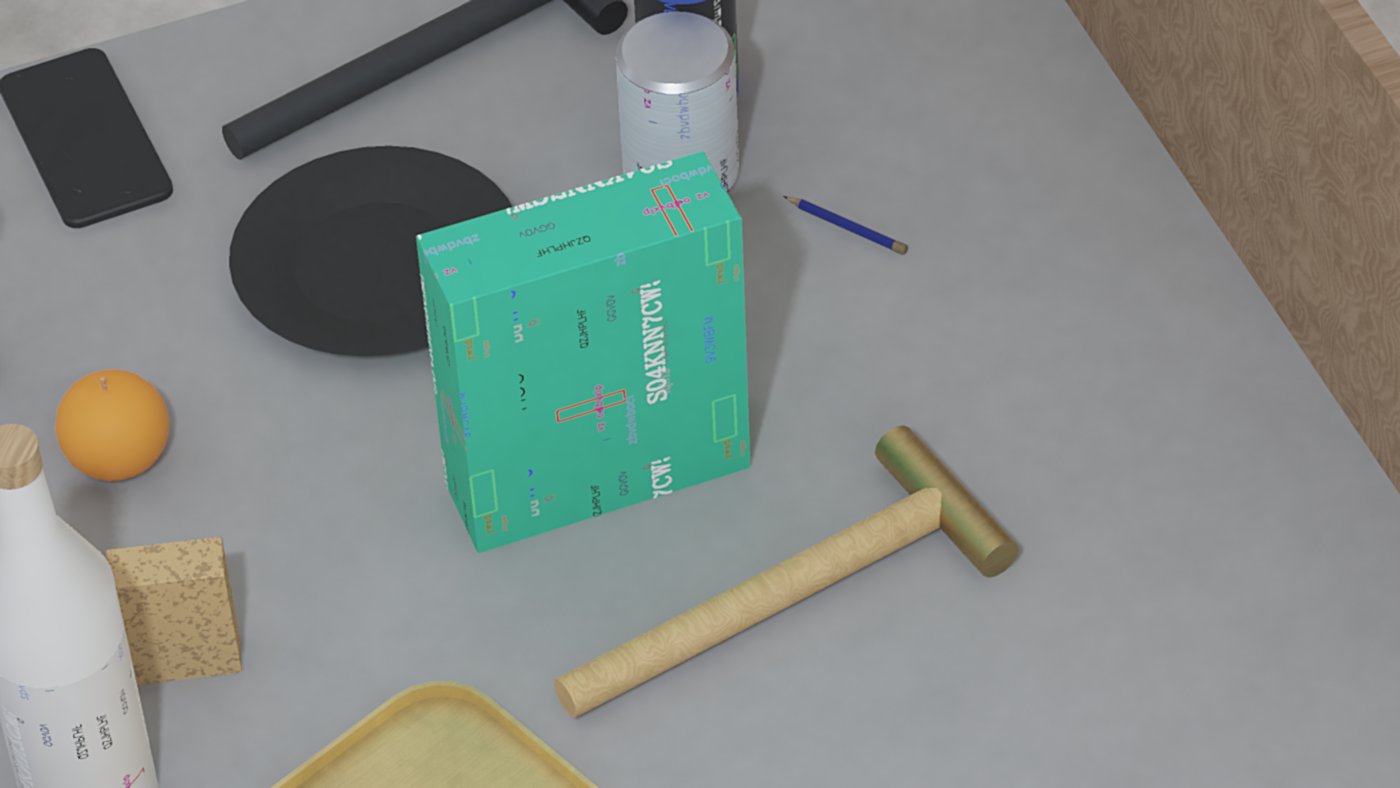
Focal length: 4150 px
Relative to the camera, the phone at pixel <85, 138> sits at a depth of two hundred sixty-eight centimetres.
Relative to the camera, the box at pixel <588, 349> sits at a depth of two hundred thirty-six centimetres.
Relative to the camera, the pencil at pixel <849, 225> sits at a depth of two hundred sixty-one centimetres.
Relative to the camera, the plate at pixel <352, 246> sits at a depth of two hundred sixty-two centimetres.
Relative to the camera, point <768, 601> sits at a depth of two hundred thirty-nine centimetres.
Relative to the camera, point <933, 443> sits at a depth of two hundred forty-nine centimetres.
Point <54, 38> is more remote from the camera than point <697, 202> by one hundred sixty-five centimetres.
